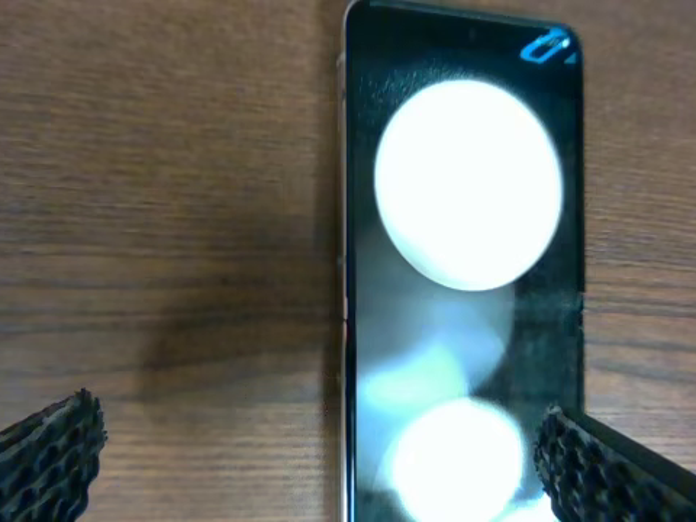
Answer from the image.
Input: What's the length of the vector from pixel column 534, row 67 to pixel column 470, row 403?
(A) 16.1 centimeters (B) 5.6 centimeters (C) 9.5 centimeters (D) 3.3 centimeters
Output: C
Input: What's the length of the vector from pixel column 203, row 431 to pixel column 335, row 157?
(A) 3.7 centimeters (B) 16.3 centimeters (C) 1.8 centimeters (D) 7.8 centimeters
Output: D
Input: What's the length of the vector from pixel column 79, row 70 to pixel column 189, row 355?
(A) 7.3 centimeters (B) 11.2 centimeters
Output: A
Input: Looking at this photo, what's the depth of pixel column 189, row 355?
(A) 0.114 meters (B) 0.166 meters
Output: A
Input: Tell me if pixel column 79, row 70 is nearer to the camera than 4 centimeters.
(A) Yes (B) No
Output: B
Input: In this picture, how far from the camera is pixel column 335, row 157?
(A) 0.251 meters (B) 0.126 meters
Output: B
